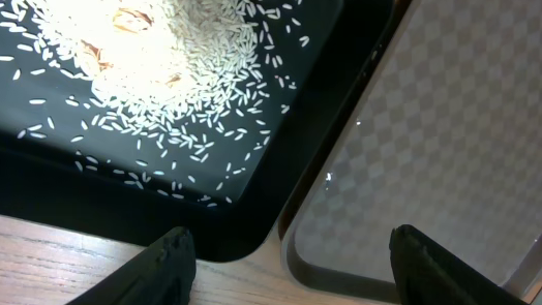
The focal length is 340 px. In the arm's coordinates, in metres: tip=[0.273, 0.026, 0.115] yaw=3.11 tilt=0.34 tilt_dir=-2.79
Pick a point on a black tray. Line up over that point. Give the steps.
Black tray: pixel (22, 181)
Spot straight below the gripper: (226, 115)
Gap right in the image ≈ -0.108 m
Gap up in the image ≈ -0.022 m
Image right, in the arm's axes = (cos(yaw), sin(yaw)) = (cos(3.11), sin(3.11)) = (-1.000, 0.032)
Image up, in the arm's axes = (-sin(yaw), cos(yaw)) = (-0.032, -1.000)
Move = gap right * image right + gap up * image up = -0.108 * (-1.000, 0.032) + (-0.022) * (-0.032, -1.000) = (0.109, 0.019) m
Target = tip + move = (0.273, 0.026) + (0.109, 0.019) = (0.382, 0.045) m
Distance to move = sqrt(0.109^2 + 0.019^2) = 0.111 m
Lined up to begin with (within 0.02 m)? 0.111 >= 0.02, so no
